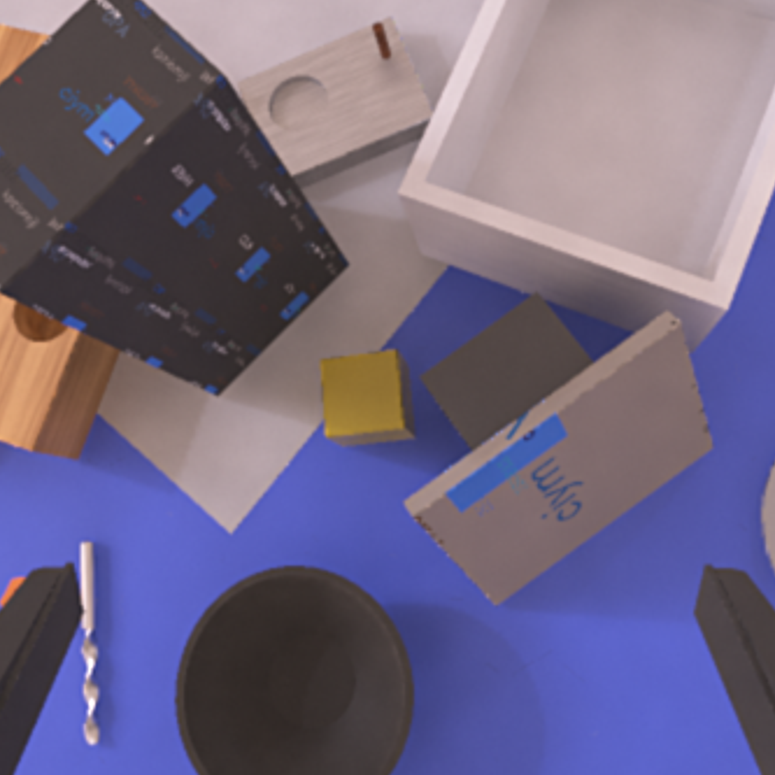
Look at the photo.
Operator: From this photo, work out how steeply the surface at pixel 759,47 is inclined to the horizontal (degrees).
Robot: 0
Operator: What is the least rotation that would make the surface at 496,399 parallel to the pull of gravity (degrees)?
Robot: 90
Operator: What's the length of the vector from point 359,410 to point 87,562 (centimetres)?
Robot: 14.1
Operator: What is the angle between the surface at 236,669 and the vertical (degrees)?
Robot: 45
